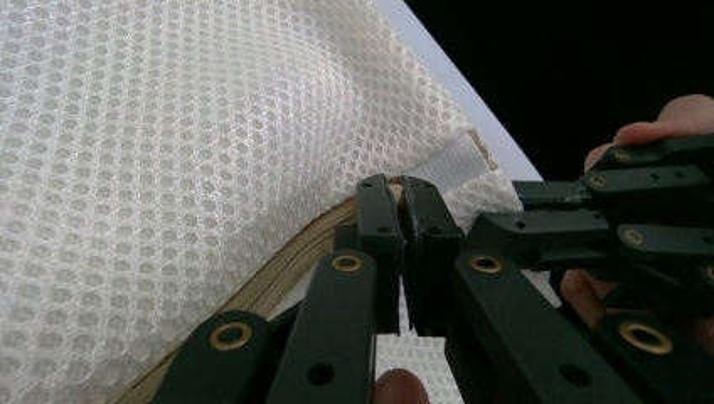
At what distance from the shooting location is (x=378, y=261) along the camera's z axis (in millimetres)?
79

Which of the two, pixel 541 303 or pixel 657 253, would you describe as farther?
pixel 657 253

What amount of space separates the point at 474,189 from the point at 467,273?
0.060 meters

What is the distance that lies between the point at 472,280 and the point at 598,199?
9.4 cm

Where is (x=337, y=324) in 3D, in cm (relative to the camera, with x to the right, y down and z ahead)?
(-0.3, 2.0, 5.8)

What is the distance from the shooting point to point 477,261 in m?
0.072

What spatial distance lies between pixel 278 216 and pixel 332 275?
39 millimetres

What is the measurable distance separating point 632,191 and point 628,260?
0.028 meters

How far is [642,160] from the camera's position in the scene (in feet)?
0.455

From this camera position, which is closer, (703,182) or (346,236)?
(346,236)

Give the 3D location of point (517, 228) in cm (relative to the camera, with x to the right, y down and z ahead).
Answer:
(5.2, 0.9, 11.6)

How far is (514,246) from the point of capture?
11.6 centimetres

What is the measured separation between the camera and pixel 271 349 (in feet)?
0.198

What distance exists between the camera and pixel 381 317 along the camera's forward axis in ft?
0.279

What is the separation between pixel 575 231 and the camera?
4.46 inches

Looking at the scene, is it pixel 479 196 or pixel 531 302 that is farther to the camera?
pixel 479 196

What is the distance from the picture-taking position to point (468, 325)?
0.232 feet

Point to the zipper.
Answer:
(290, 270)
